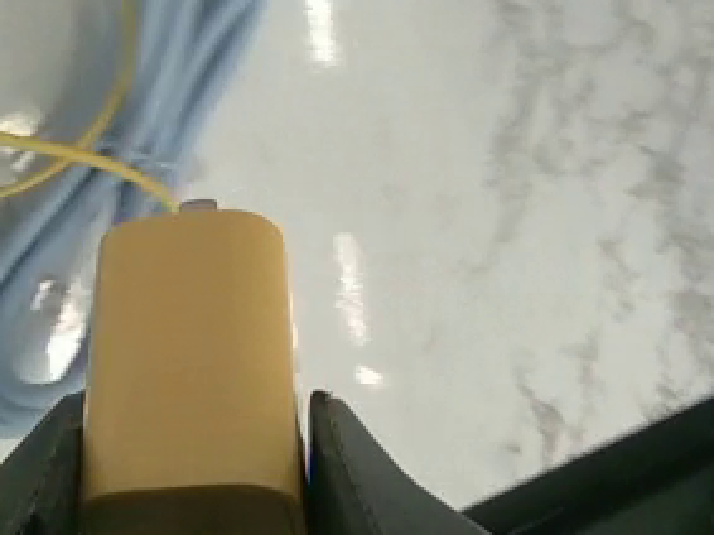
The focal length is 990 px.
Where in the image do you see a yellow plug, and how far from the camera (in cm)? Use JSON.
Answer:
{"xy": [190, 382], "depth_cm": 12.2}

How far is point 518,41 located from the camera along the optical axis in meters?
0.402

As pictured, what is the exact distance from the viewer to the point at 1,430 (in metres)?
0.299

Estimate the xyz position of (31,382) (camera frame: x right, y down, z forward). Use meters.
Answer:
(-0.104, 0.037, 0.305)

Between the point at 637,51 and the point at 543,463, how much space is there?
0.594 ft

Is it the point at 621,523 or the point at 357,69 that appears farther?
the point at 621,523

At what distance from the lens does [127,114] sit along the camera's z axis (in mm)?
307

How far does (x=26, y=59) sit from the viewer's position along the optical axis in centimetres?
29.0

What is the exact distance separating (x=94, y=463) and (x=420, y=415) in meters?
0.294

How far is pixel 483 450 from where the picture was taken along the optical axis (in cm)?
42.6

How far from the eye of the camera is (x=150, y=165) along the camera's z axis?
12.21 inches

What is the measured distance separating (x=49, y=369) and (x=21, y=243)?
0.044 m

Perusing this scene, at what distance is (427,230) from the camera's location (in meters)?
0.390

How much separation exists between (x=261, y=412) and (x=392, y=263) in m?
0.265

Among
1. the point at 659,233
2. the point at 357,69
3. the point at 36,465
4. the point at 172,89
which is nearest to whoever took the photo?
the point at 36,465

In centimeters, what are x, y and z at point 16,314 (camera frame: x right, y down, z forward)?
(-10.7, 1.5, 29.9)

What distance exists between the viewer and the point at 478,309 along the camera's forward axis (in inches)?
16.22

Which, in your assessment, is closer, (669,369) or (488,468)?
(488,468)
